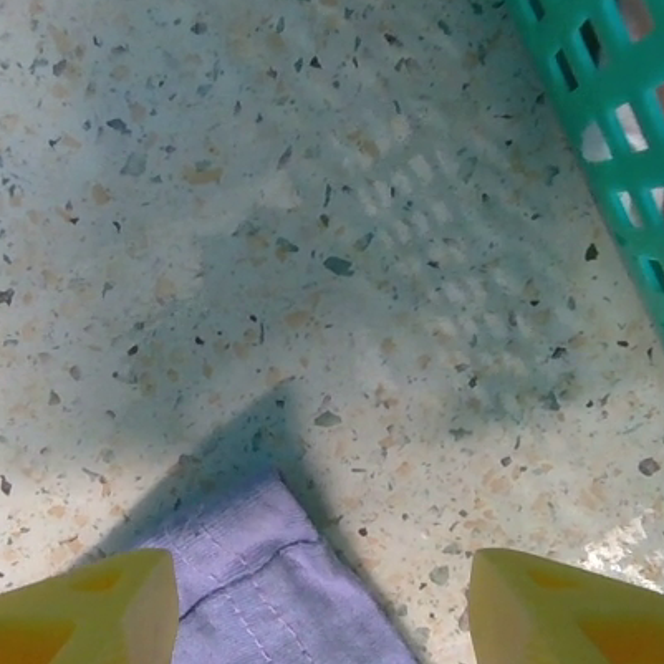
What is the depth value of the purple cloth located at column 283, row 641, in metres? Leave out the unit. 0.114
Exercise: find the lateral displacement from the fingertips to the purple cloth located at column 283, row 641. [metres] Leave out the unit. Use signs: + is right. -0.007
